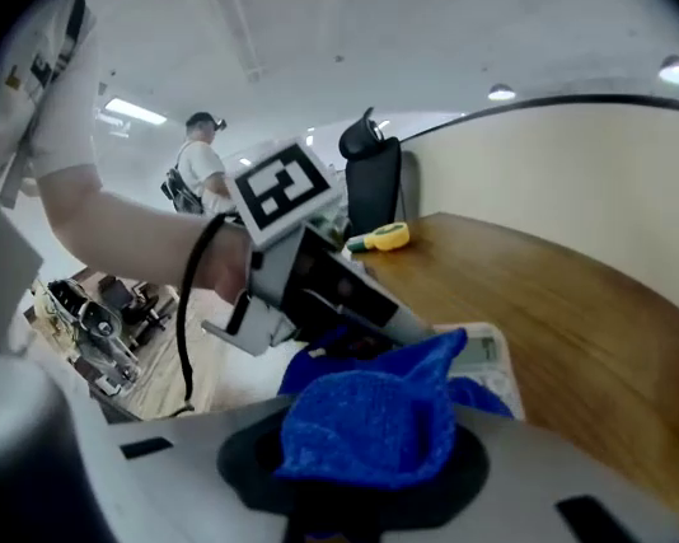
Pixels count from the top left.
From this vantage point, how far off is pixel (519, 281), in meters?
About 0.195 meters

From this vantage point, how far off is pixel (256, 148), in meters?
About 3.538 meters

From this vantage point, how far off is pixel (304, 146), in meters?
About 0.116 meters

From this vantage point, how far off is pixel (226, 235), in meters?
About 0.144 meters

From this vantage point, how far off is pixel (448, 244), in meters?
About 0.353 meters

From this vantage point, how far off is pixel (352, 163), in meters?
About 0.912 meters

